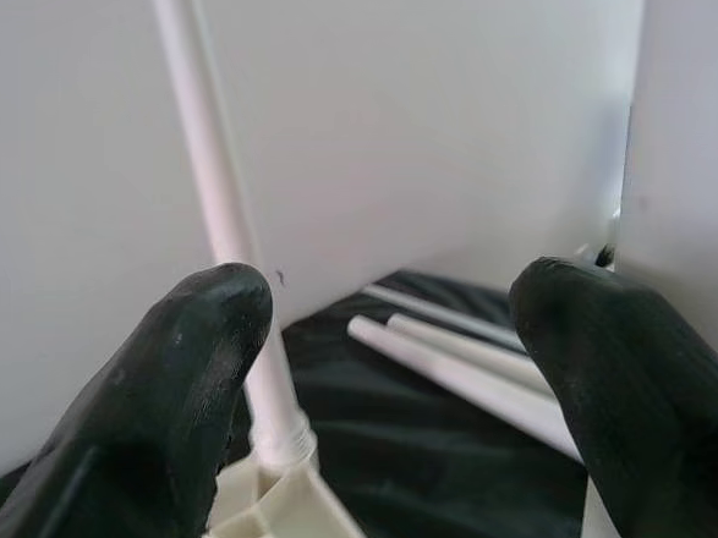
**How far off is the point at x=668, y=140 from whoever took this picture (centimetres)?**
8

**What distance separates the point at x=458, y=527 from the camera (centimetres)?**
36

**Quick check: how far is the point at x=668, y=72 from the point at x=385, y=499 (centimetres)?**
38

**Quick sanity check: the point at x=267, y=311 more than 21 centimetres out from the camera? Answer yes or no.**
no

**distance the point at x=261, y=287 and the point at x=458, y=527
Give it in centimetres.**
33

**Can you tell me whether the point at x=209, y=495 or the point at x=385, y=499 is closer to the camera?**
point at x=209, y=495

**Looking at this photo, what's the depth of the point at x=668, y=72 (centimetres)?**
8

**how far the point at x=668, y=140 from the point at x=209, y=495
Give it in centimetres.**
9

